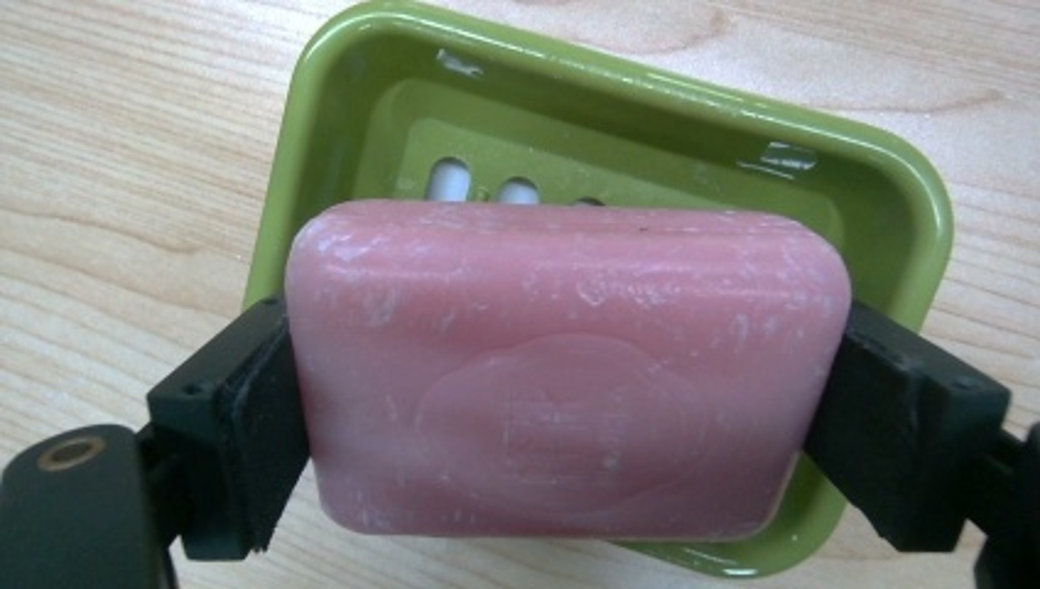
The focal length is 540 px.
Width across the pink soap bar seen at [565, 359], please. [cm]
~4.9 cm
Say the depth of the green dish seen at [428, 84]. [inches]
~4.8 in
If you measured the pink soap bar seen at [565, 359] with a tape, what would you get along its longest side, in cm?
~7.3 cm
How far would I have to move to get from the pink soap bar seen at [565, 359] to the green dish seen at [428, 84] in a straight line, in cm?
~8.2 cm
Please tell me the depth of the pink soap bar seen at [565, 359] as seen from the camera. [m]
~0.069 m
